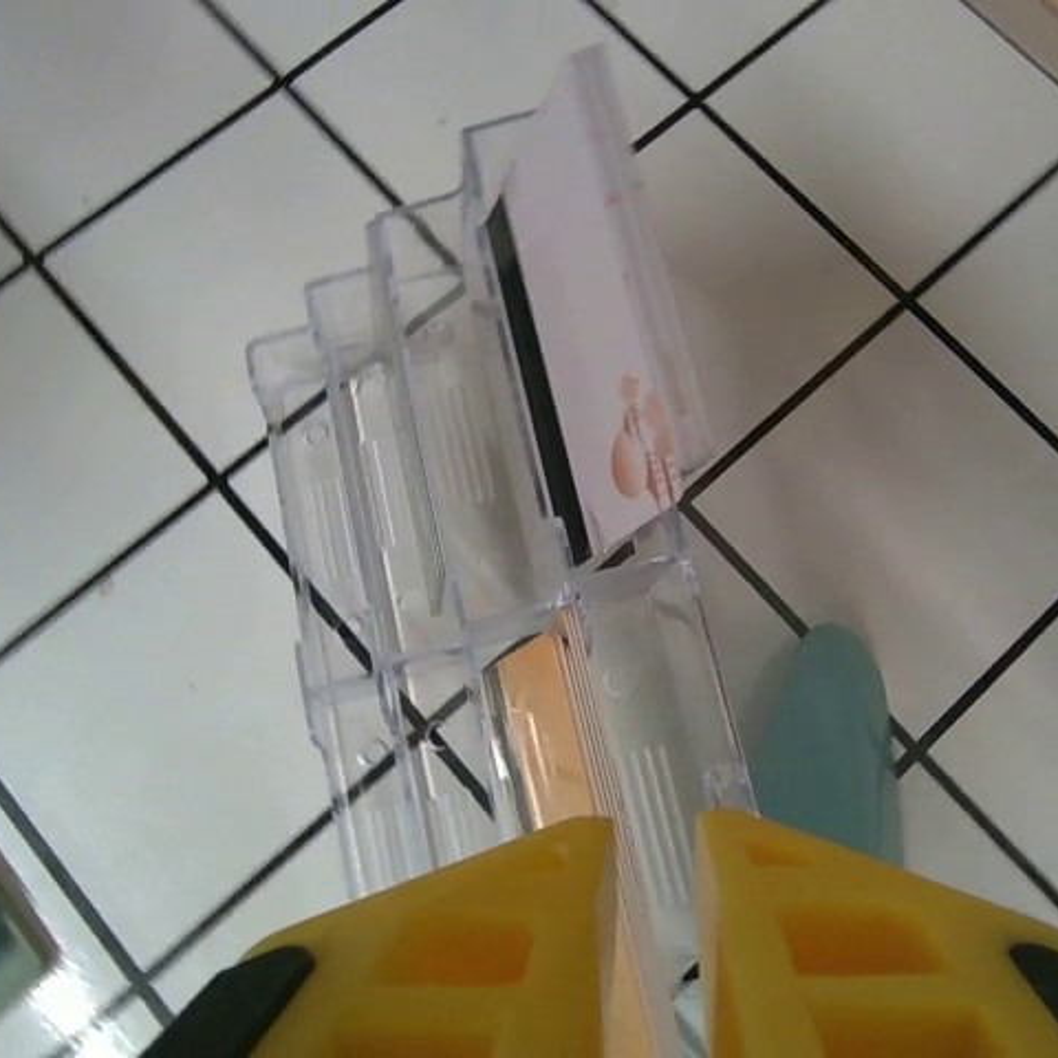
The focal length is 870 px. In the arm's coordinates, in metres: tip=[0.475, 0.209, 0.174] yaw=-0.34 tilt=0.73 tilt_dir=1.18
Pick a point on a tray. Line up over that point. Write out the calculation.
Tray: at (373, 486)
Going straight down, the gripper lands at: (628, 808)
Offset right in the image ~ -0.075 m
Offset up in the image ~ 0.093 m
Image right, in the arm's axes = (cos(yaw), sin(yaw)) = (cos(-0.34), sin(-0.34)) = (0.943, -0.333)
Image up, in the arm's axes = (-sin(yaw), cos(yaw)) = (0.333, 0.943)
Move = offset right * image right + offset up * image up = -0.075 * (0.943, -0.333) + 0.093 * (0.333, 0.943) = (-0.040, 0.113) m
Target = tip + move = (0.475, 0.209) + (-0.040, 0.113) = (0.435, 0.322) m
Distance to move = sqrt((-0.040)**2 + 0.113**2) = 0.120 m
Already lined up (within 0.02 m)? 0.120 >= 0.02, so no
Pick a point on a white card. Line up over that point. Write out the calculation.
White card: at (598, 307)
Going straight down, the gripper lands at: (628, 808)
Offset right in the image ~ -0.007 m
Offset up in the image ~ 0.093 m
Image right, in the arm's axes = (cos(yaw), sin(yaw)) = (cos(-0.34), sin(-0.34)) = (0.943, -0.333)
Image up, in the arm's axes = (-sin(yaw), cos(yaw)) = (0.333, 0.943)
Move = offset right * image right + offset up * image up = -0.007 * (0.943, -0.333) + 0.093 * (0.333, 0.943) = (0.024, 0.090) m
Target = tip + move = (0.475, 0.209) + (0.024, 0.090) = (0.499, 0.299) m
Distance to move = sqrt(0.024**2 + 0.090**2) = 0.093 m
Already lined up (within 0.02 m)? 0.093 >= 0.02, so no
